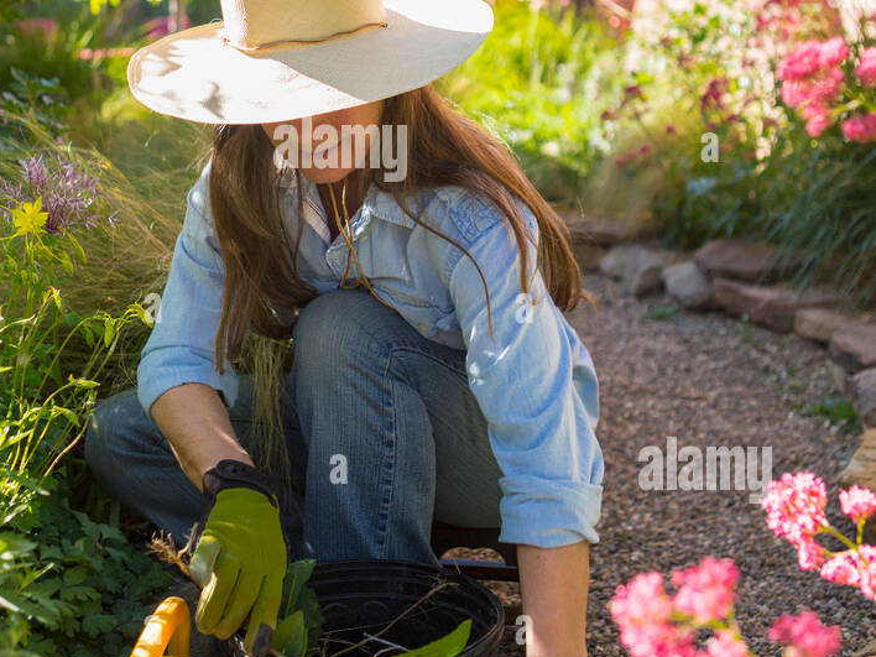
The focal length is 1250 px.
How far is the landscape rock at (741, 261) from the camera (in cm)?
451.2
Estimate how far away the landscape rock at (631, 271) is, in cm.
499.2
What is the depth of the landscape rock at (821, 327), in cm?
393.6
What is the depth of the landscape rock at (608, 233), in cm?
537.5
